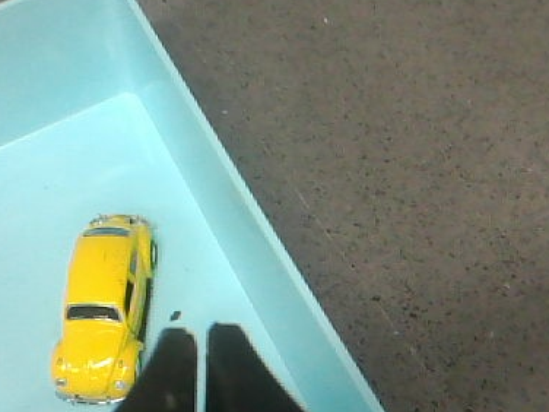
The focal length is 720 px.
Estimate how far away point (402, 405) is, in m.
0.370
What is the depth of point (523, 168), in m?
0.435
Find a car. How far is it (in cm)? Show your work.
Position in the image: (98, 351)
Edges: (90, 402), (118, 215)
Span in pixels = √((118 − 90)² + (402 − 215)²) = 189 px
Actual span ≈ 10.4 cm
Distance = focal length × actual span ÷ span in pixels = 720 × 10.4 ÷ 189 = 39.6 cm
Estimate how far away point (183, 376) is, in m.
0.093
